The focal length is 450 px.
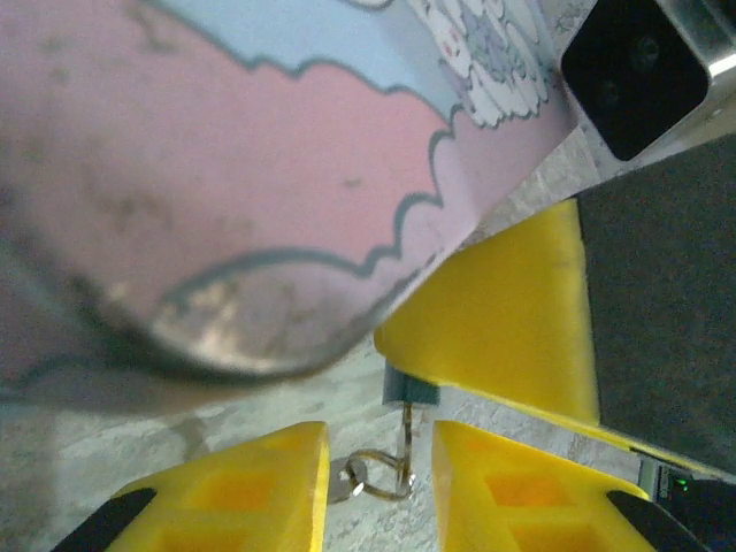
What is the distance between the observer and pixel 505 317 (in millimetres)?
71

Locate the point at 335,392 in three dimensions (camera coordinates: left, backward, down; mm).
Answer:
(11, -134, 34)

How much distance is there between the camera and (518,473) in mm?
71

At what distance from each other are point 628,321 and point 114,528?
74 millimetres

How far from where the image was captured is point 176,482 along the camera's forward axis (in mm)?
67

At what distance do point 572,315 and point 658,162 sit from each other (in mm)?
27

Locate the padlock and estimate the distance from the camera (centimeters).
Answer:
(408, 389), 8.8 centimeters

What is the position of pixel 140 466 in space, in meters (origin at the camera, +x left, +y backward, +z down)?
(0.046, -0.089, 0.038)

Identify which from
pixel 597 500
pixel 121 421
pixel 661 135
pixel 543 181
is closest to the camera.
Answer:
pixel 597 500

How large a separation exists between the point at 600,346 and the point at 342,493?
0.089 metres

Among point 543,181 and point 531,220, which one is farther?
point 543,181

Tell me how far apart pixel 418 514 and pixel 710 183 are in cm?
12.7

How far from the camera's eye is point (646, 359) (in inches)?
2.47

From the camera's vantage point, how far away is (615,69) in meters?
0.126

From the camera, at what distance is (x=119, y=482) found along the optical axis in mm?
85

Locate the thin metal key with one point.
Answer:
(405,443)

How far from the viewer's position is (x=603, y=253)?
66 mm

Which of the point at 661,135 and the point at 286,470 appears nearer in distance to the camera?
the point at 286,470

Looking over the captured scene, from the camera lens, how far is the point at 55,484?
0.256ft
